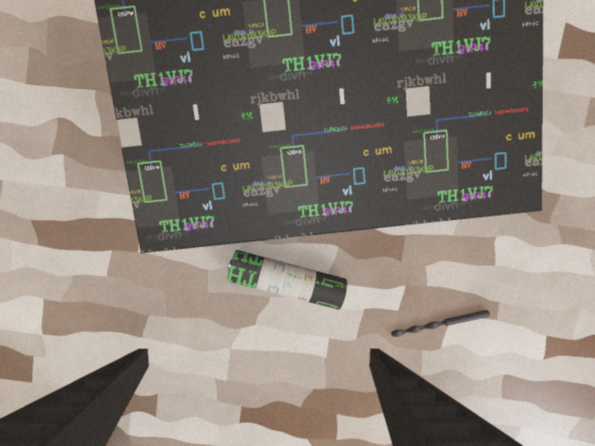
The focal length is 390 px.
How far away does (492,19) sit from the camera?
0.14m

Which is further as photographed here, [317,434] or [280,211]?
[317,434]

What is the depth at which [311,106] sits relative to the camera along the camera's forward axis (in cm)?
14.7

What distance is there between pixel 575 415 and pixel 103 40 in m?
0.33

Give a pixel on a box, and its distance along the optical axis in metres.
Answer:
[323, 114], 0.148 metres

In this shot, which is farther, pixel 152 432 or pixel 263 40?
pixel 152 432

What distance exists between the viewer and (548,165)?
0.22 m

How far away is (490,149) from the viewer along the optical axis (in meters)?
0.15

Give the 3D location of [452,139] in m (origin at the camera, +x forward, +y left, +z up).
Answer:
(0.150, -0.059, 0.032)

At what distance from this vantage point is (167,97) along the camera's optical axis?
14.6cm

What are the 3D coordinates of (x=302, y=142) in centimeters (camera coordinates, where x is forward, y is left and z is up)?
(14.9, -0.2, 3.0)

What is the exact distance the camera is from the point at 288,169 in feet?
0.50

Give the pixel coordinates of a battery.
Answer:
[287,280]

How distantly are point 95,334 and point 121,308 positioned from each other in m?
0.02

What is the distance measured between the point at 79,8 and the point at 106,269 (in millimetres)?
140

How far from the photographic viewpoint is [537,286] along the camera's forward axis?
0.770ft

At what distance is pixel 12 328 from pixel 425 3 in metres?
0.27

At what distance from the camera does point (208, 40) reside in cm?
14.2

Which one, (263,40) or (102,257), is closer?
(263,40)
